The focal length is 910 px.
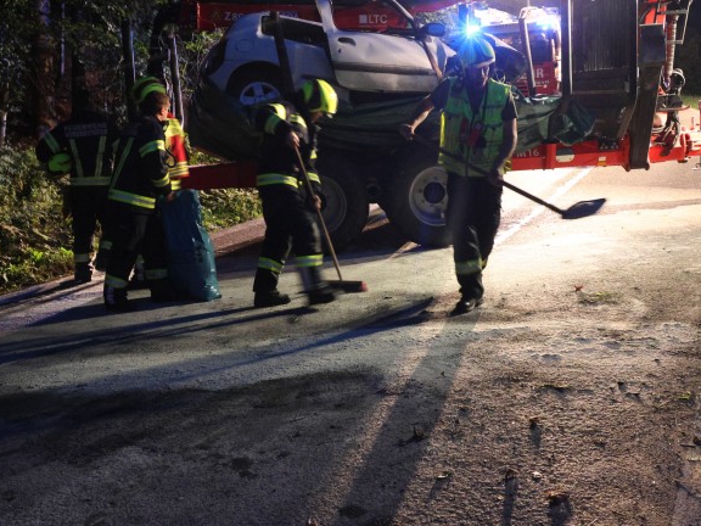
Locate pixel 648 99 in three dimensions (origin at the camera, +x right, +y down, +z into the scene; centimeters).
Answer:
(296, -163, 904)

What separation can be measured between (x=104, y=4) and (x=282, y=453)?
11.6 m

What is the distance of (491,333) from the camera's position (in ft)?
18.1

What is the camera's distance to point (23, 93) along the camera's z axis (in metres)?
15.5

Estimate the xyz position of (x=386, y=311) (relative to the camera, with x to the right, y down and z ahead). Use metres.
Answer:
(0.25, 0.34, 6.42)

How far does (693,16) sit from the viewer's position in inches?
1640

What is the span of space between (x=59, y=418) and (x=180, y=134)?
3426 mm

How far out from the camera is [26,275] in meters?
8.71

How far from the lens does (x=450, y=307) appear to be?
21.0ft

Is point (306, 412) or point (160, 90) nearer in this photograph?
point (306, 412)

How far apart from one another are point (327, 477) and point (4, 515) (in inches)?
48.5

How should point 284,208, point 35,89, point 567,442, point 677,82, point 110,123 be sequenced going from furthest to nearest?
1. point 35,89
2. point 677,82
3. point 110,123
4. point 284,208
5. point 567,442

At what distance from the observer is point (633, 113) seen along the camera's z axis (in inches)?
365

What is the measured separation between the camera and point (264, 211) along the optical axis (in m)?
6.81

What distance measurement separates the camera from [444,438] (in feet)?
12.8

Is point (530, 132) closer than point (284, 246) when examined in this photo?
No

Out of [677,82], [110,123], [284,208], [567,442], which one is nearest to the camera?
[567,442]

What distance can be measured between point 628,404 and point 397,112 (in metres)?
5.32

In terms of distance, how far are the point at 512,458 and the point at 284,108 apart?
3.82 metres

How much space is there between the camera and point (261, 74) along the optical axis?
893cm

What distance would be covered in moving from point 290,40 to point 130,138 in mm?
2498

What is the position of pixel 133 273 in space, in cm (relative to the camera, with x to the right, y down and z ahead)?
(-203, 10, 856)

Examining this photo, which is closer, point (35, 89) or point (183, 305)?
point (183, 305)
